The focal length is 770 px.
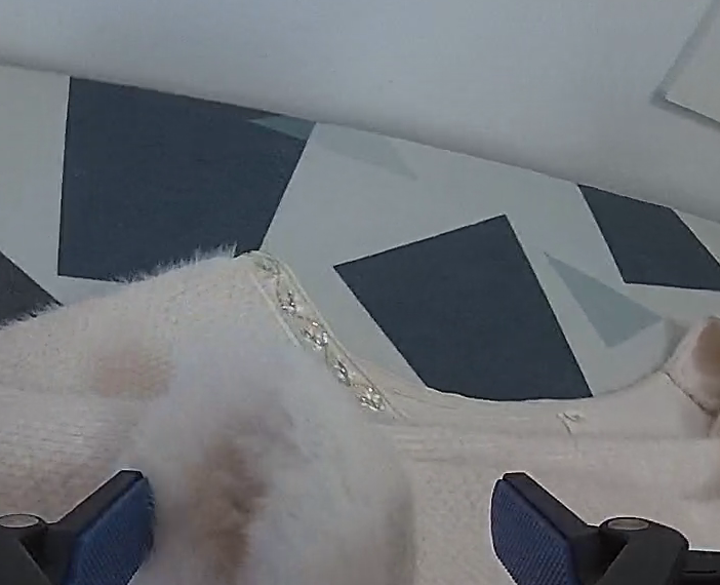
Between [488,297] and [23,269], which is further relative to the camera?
[488,297]

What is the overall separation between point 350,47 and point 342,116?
37 mm

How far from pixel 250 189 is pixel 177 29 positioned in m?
0.081

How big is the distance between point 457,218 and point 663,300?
0.119 meters

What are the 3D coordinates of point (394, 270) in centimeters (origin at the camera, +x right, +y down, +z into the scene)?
(1.3, -0.8, 29.4)

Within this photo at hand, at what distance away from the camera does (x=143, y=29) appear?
30.1cm

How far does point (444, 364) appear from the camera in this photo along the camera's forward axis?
270 mm

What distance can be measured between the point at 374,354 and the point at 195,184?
94 millimetres

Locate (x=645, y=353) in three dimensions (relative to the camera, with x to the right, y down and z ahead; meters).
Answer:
(0.129, 0.027, 0.328)

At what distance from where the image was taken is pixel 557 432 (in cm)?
26.0

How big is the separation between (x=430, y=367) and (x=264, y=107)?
0.151 metres

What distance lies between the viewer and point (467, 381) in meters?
0.270

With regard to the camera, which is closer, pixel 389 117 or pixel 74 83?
pixel 74 83

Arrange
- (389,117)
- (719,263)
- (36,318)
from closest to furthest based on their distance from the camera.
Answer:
1. (36,318)
2. (389,117)
3. (719,263)

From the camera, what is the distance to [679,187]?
1.443 ft

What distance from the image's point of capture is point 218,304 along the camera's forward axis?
0.218 meters

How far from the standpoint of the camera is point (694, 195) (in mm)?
449

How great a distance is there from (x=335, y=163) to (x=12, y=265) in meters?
0.151

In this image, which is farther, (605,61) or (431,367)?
(605,61)

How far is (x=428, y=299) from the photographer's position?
29.0 centimetres

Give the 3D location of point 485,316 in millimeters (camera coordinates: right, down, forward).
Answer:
(49, 9, 298)

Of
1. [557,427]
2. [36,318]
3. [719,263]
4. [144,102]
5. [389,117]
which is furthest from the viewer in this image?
[719,263]

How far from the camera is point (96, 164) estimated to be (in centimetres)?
26.8
